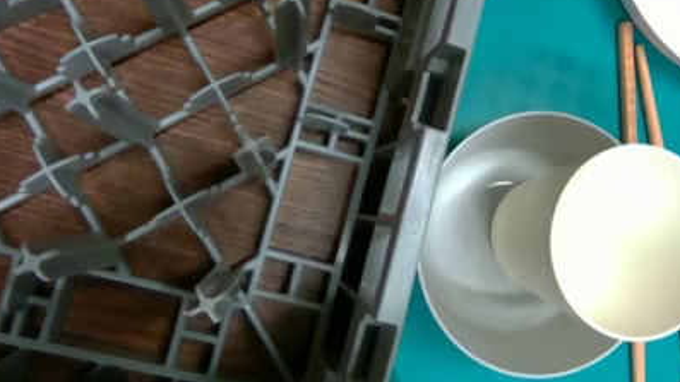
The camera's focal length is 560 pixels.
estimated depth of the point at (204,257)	27.2 centimetres.
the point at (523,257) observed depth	23.2 centimetres.
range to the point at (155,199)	27.0 centimetres.
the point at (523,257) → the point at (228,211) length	13.8 centimetres.
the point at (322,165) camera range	27.7 centimetres.
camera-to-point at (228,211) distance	27.2 centimetres.
